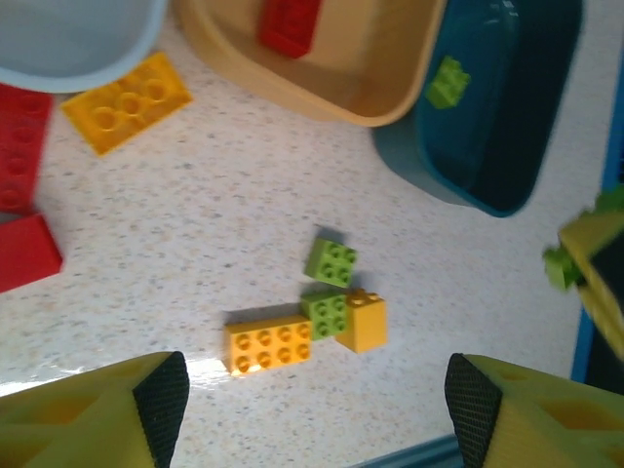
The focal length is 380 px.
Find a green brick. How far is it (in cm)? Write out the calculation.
Position in the image: (332, 260)
Endpoints: (310, 256), (352, 270)
Apparent size = √((352 - 310)² + (270 - 256)²) = 44 px
True size ≈ 3.5 cm
Distance from the camera = focal length · true size / apparent size = 380 · 3.5 / 44 = 30.2 cm
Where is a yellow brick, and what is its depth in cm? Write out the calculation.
Position in the image: (271, 343)
Endpoints: (225, 351), (310, 339)
Apparent size = √((310 - 225)² + (351 - 339)²) = 86 px
True size ≈ 6.4 cm
Distance from the camera = focal length · true size / apparent size = 380 · 6.4 / 86 = 28.3 cm
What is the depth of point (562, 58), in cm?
35.5
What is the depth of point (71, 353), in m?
0.228
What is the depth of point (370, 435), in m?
0.363
